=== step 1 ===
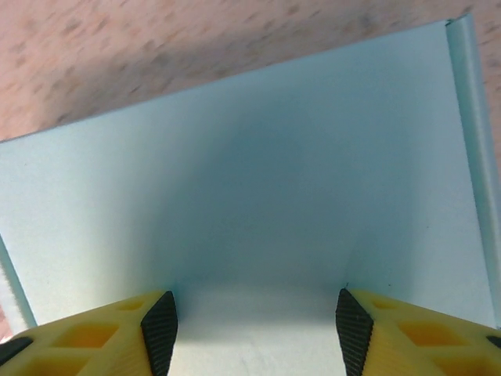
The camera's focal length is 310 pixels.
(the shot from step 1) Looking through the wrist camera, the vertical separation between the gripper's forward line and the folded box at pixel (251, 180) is 0.03 metres up.
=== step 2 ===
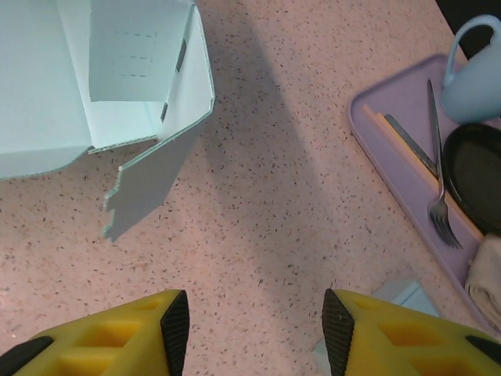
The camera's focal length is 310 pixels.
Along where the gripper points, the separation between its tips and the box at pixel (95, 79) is 0.08 metres.
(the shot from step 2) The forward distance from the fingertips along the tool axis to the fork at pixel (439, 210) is 0.23 metres.
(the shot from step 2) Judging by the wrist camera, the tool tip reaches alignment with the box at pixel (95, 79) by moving up.
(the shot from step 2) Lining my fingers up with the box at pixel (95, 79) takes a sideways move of 0.07 metres to the left.
